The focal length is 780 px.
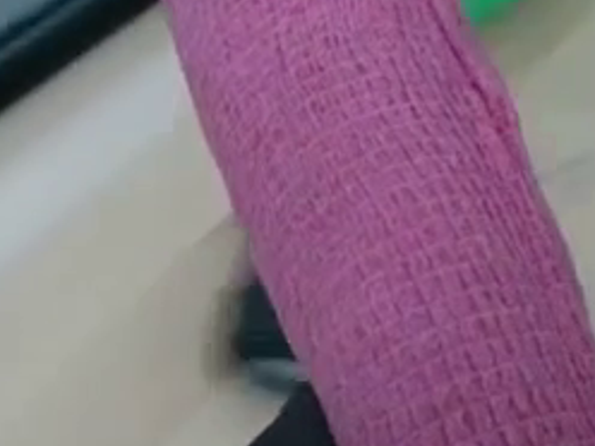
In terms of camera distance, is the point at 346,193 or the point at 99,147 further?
the point at 99,147

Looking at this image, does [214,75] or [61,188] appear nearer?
[214,75]

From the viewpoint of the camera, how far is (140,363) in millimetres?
249

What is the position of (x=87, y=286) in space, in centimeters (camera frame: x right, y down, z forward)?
(-7.0, 2.2, 27.0)

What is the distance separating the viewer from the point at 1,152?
12.42 inches

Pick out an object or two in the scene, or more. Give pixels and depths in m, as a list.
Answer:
- magenta-pink roll [401,281]: 0.085 m

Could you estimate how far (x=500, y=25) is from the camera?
0.320 metres

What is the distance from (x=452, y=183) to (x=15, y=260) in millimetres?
227

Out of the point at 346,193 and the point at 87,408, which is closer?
the point at 346,193

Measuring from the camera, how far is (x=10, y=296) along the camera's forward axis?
272 mm

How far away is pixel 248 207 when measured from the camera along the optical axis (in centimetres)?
10.1

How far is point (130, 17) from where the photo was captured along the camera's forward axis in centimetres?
35.3

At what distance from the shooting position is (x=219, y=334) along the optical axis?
0.251 m

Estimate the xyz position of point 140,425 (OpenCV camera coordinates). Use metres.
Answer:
(-0.047, 0.061, 0.236)

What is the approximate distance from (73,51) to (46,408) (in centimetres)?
16.1

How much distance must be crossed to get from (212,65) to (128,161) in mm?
207

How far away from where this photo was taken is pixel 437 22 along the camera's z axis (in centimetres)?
9.8

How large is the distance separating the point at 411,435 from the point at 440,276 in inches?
0.68
